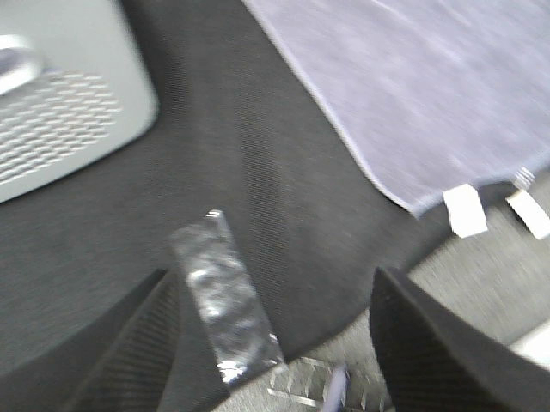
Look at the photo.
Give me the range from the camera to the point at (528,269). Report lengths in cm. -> 109.8
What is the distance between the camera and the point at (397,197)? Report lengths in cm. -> 36.1
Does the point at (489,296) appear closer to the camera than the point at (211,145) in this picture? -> no
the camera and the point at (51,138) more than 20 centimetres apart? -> yes
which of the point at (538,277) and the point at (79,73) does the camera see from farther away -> point at (538,277)
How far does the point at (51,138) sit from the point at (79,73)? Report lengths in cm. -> 6.3
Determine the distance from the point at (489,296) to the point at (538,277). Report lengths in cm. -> 14.2
